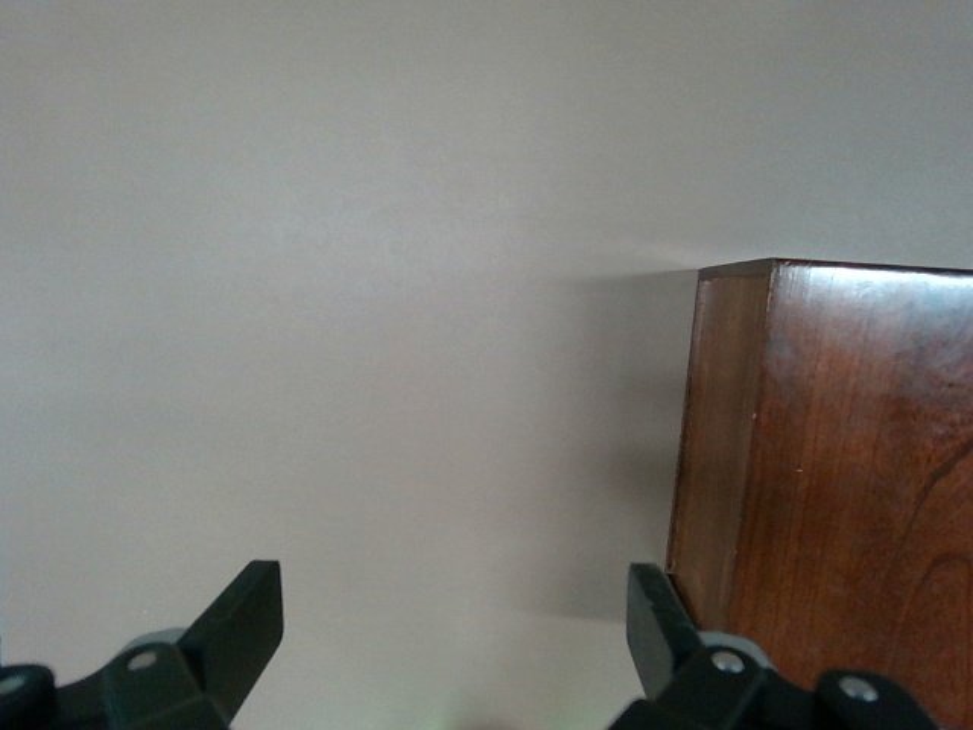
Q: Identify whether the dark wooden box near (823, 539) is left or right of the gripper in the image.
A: Right
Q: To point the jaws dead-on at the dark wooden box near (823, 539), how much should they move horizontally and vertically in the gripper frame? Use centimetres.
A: Right 25.6 centimetres, down 8.6 centimetres
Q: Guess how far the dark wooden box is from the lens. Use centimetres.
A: 43.4 centimetres
